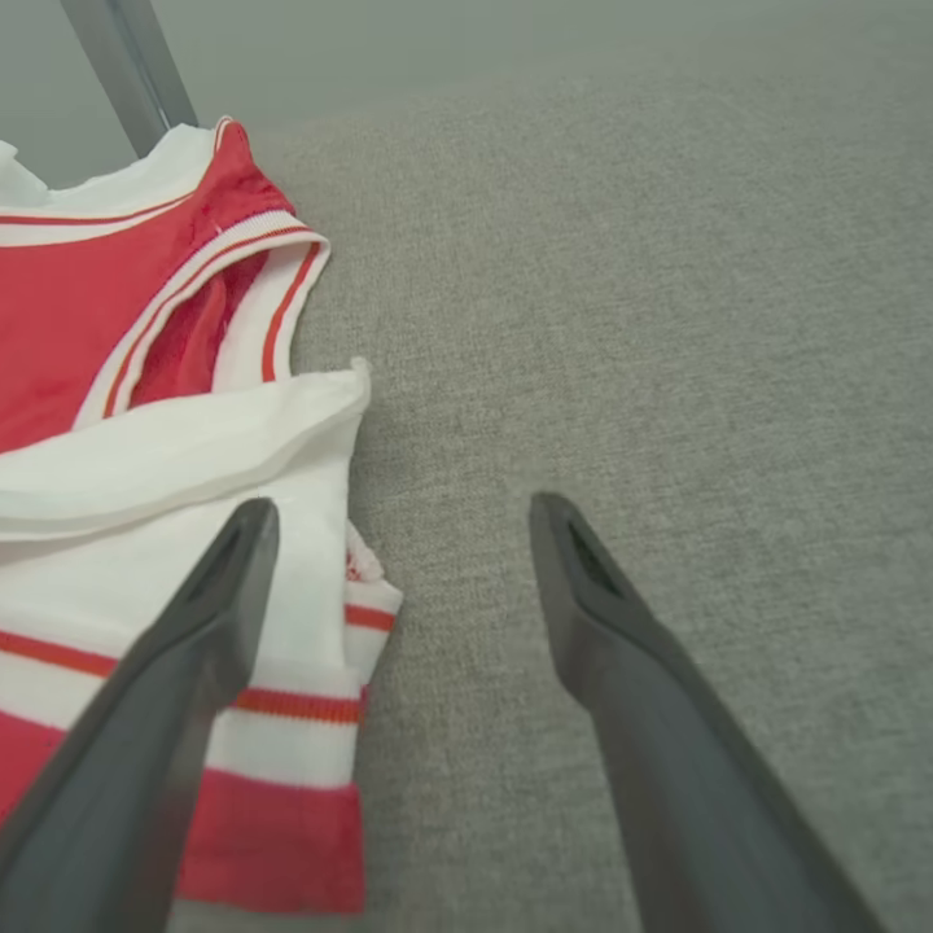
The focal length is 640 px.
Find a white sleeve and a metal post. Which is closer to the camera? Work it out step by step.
White sleeve: pixel (97, 452), depth ≈ 14.9 cm
Metal post: pixel (122, 66), depth ≈ 59.4 cm
Comparison: 14.9 < 59.4
Closer: white sleeve
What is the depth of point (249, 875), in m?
0.101
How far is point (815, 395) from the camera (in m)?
0.142
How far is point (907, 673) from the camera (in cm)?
10.5
